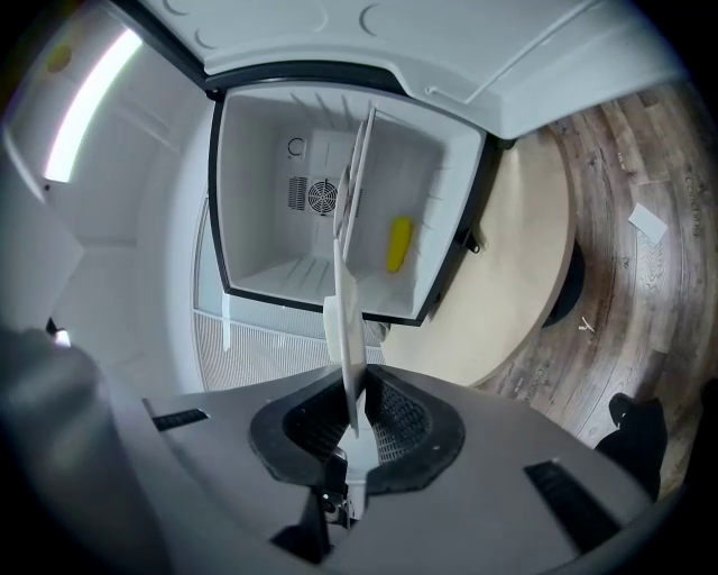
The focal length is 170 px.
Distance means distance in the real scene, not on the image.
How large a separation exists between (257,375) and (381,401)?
6.140 feet

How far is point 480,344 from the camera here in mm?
222

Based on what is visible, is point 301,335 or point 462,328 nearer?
point 462,328

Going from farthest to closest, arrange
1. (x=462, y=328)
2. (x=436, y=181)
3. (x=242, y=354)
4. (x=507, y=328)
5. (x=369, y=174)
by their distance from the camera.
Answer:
(x=242, y=354), (x=369, y=174), (x=436, y=181), (x=462, y=328), (x=507, y=328)

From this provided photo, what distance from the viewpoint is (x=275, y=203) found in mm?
409

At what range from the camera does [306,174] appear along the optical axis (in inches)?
15.17

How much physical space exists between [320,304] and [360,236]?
0.237 meters

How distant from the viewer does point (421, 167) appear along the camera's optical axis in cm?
36.6

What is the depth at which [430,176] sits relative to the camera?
0.346m

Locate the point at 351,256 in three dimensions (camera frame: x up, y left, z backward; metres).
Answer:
(0.085, 0.028, -0.503)

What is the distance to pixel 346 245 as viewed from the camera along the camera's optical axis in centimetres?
31.9

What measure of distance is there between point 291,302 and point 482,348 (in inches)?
14.16

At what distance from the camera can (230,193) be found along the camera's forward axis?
24.5cm

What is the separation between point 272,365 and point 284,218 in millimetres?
1482

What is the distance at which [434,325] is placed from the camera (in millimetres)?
364

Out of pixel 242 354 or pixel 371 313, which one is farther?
pixel 242 354

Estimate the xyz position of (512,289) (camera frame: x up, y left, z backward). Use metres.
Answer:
(-0.006, -0.204, -0.184)
